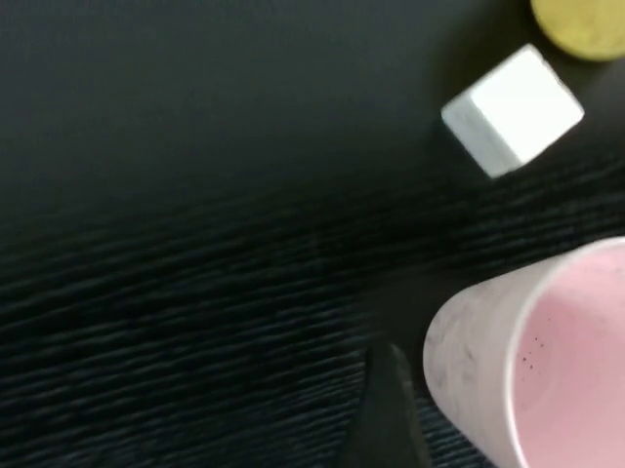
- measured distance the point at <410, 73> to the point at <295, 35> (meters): 0.053
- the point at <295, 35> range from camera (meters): 0.259
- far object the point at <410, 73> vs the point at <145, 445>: point at <410, 73>
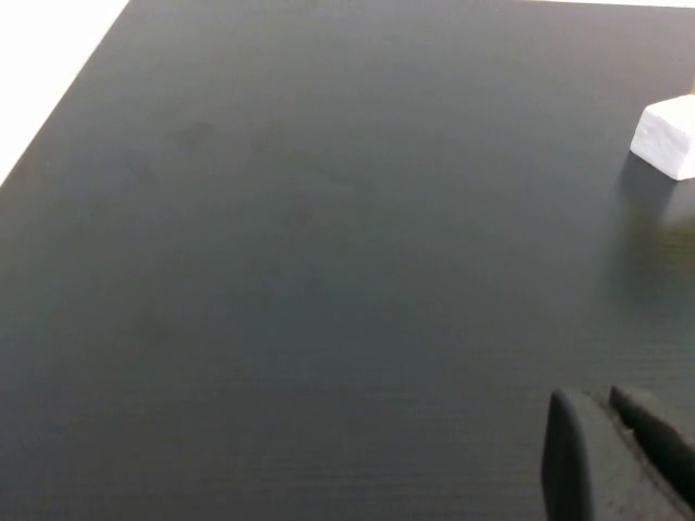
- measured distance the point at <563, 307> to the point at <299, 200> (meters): 0.136
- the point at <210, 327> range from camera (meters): 0.265
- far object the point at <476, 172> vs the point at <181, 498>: point at <476, 172>
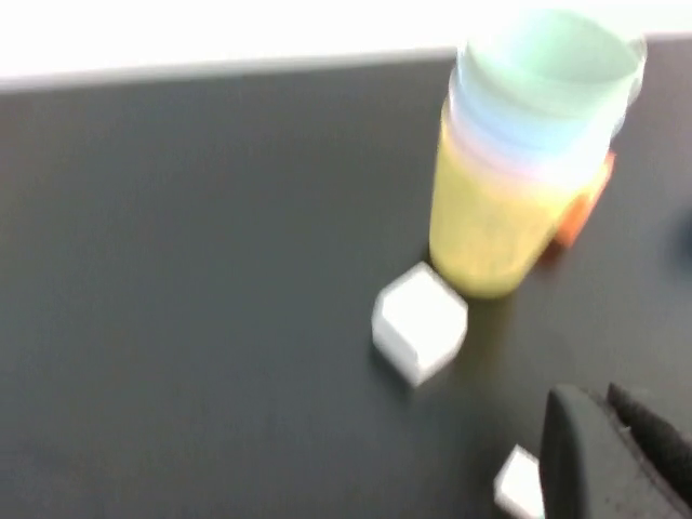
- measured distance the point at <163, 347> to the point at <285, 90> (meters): 0.254
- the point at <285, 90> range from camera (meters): 0.530
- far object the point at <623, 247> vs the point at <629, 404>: point at <623, 247>
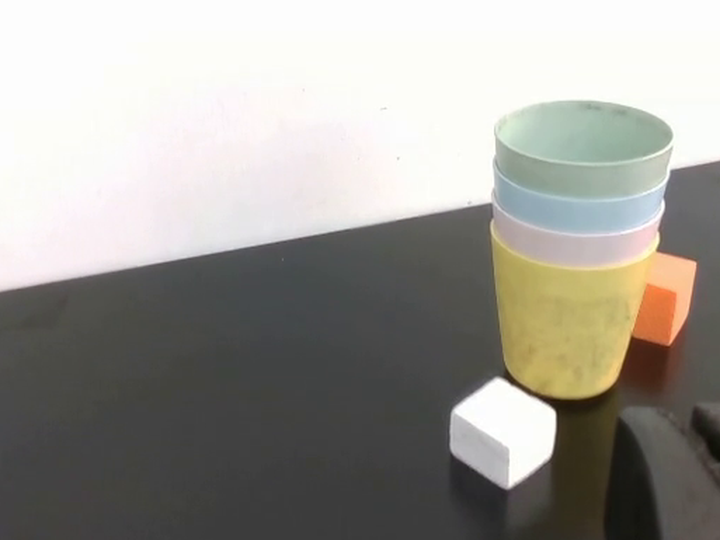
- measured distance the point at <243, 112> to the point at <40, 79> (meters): 0.127
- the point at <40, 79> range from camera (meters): 0.518
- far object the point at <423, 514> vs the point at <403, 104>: point at <403, 104>
